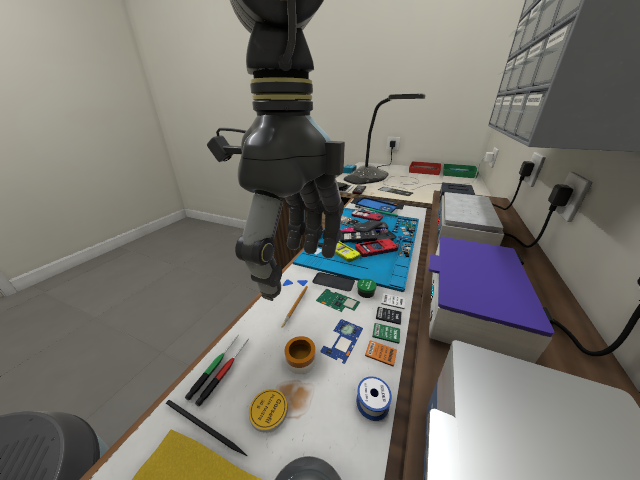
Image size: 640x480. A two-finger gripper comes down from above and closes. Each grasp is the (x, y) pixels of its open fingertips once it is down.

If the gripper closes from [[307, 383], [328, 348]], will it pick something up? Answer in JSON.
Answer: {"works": false, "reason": "slips"}

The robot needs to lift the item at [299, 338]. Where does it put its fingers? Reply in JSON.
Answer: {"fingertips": [[279, 360], [321, 354]]}

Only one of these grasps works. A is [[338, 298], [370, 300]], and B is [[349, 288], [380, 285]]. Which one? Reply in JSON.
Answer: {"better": "B", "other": "slips"}

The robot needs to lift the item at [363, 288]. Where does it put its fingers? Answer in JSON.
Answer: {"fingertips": [[352, 289], [379, 293]]}

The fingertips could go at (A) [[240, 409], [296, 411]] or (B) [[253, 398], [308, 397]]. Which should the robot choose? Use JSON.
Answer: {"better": "A", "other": "slips"}

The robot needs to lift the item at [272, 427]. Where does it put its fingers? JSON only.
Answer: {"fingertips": [[241, 421], [294, 399]]}

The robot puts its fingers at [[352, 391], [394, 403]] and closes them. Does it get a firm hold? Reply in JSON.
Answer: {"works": true}

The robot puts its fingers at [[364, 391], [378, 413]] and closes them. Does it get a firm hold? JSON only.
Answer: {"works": false, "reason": "too_narrow"}

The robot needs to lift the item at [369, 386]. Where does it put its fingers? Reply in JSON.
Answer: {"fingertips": [[350, 392], [397, 409]]}

